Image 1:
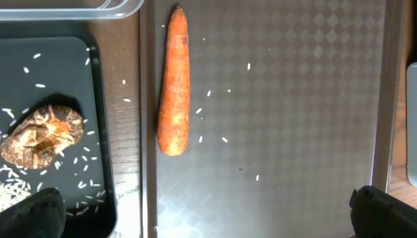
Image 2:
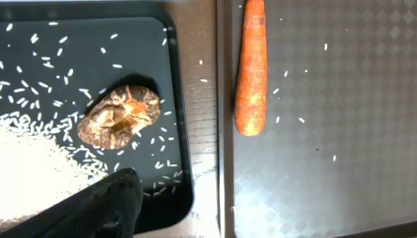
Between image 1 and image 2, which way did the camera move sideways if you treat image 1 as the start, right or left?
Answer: left
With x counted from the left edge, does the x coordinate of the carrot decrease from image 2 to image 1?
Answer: yes
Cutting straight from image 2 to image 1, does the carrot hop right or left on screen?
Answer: left
